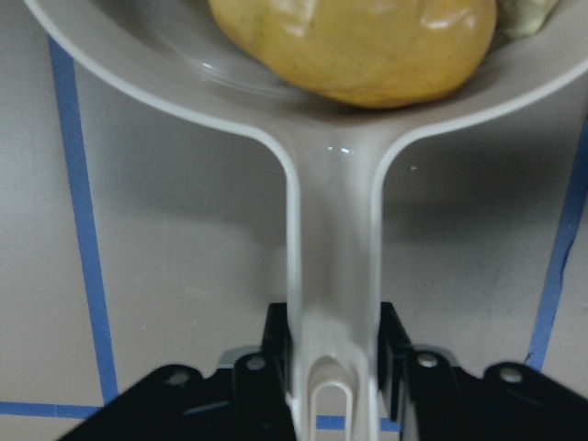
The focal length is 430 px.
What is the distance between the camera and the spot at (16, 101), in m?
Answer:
Its depth is about 0.196 m.
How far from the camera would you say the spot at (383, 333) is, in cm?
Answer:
Roughly 13.3 cm.
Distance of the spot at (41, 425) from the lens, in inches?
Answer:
Somewhere near 10.1 in.
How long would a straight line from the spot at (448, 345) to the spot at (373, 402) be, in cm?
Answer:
It comes to 10.4 cm.
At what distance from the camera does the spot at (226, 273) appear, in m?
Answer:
Depth: 0.221 m.
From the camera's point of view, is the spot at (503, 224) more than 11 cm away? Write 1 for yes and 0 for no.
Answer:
1
